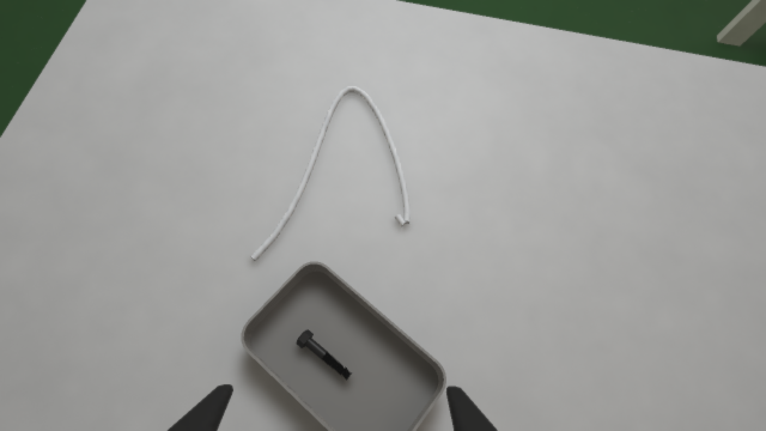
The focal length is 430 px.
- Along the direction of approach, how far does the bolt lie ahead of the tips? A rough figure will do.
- The bolt: 174 millimetres.
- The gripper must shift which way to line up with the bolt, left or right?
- left
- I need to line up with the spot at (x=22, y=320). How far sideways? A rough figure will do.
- That's 275 millimetres left.
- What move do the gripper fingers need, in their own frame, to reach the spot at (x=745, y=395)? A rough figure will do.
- Head 319 millimetres right, 160 millimetres down and 174 millimetres forward.
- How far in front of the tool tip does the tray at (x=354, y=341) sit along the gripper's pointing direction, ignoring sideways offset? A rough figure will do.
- 189 millimetres.
